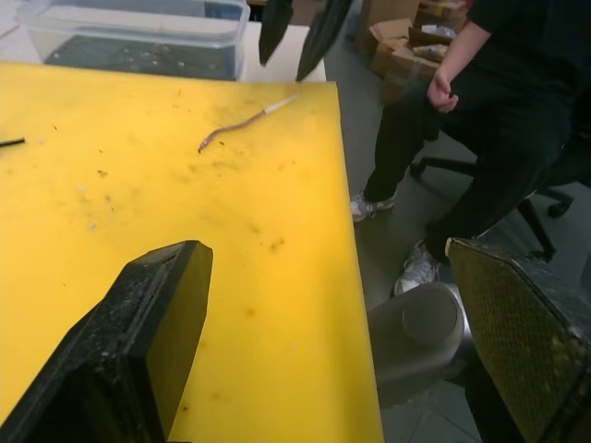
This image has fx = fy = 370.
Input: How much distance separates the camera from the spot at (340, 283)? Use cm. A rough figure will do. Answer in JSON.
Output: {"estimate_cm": 19}
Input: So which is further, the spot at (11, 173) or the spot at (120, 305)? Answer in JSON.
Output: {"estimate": "spot at (11, 173)"}
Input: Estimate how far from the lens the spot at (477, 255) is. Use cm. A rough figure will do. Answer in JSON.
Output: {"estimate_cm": 9}
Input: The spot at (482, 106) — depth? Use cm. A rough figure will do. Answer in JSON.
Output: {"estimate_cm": 99}
